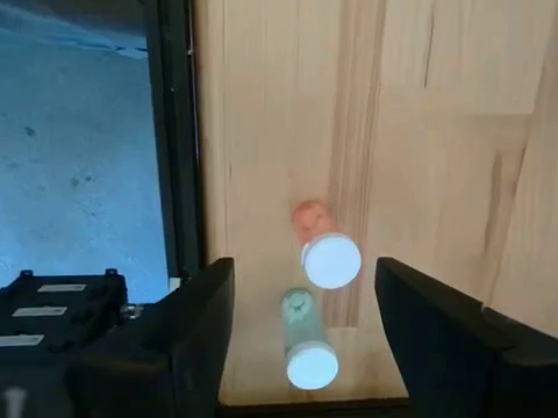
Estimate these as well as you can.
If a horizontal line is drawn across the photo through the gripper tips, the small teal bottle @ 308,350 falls below it.
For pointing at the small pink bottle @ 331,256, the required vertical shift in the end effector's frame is down.
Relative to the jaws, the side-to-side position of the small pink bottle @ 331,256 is 1.4 cm right.
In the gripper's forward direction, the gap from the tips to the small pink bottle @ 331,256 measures 5.6 cm.
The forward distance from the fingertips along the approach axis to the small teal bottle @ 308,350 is 5.4 cm.
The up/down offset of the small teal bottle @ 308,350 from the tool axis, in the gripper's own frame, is 7.7 cm down.
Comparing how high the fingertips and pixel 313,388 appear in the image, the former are higher.
